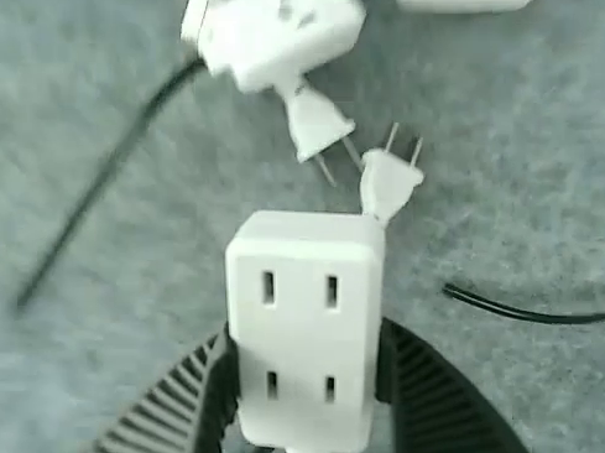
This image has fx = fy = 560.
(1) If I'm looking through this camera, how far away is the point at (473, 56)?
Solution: About 22.5 centimetres from the camera.
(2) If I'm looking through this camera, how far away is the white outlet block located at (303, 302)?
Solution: About 10.7 centimetres from the camera.
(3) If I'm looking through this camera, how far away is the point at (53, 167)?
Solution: About 22.0 centimetres from the camera.
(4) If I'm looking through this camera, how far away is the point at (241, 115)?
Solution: About 22.2 centimetres from the camera.
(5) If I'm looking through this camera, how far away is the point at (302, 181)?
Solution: About 22.5 centimetres from the camera.
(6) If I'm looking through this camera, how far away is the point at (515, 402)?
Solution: About 24.0 centimetres from the camera.
